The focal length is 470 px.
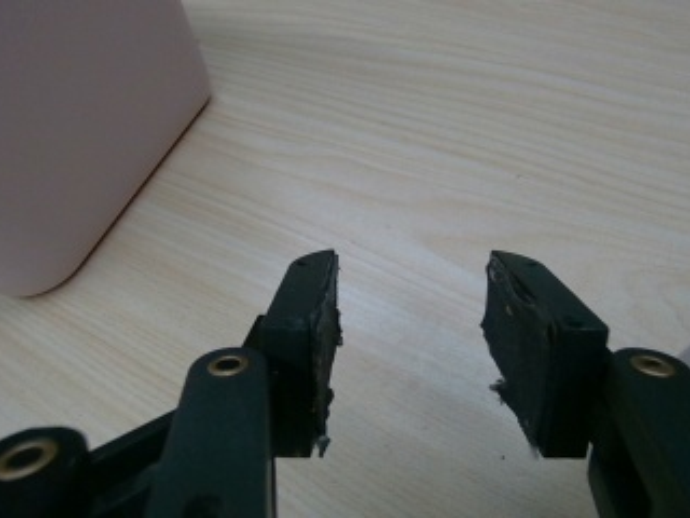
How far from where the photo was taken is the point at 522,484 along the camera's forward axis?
0.133 metres

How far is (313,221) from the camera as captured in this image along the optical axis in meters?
0.199

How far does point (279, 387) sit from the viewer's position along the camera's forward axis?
3.03 inches

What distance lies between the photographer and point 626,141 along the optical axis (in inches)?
7.99

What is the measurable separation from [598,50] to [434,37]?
3.51 inches

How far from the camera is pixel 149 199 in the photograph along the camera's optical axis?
219 millimetres

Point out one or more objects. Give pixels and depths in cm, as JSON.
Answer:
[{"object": "box", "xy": [48, 130], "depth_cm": 17.1}]

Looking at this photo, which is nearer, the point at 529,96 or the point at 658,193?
the point at 658,193

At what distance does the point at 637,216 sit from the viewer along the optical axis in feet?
0.589

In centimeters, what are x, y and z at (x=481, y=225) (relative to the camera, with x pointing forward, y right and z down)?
(18.6, 5.5, -1.4)

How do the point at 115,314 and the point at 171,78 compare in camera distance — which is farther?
the point at 171,78

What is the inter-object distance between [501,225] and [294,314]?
0.431 feet

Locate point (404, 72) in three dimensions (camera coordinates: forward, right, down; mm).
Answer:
(251, 32, -101)

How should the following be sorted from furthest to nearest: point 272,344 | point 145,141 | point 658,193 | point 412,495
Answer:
1. point 145,141
2. point 658,193
3. point 412,495
4. point 272,344

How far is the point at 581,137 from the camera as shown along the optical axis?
0.208 metres

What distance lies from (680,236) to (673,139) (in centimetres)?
5.6

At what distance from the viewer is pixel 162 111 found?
221 millimetres

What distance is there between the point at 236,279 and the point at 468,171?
10.9 centimetres
